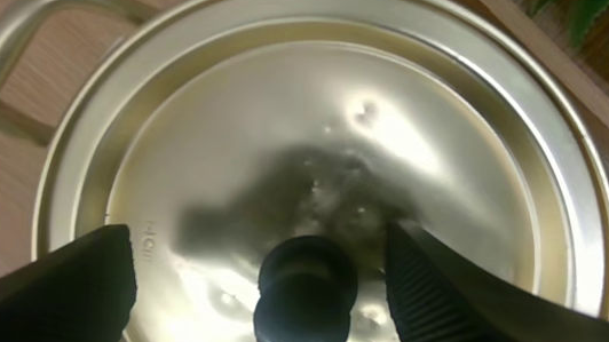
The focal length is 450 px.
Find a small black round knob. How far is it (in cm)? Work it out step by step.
Position in the image: (303, 299)
Endpoints: (260, 295), (352, 307)
Span in the image = √((352 − 260)² + (307 − 295)²) = 93 px
Physical span ≈ 2.2 cm
Depth = focal length × physical span ÷ span in the image = 450 × 2.2 ÷ 93 = 10.6 cm
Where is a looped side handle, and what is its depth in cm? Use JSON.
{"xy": [15, 55], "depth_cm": 11.2}
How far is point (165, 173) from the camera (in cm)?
13.5
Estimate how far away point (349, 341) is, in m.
0.131
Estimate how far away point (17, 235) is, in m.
0.213
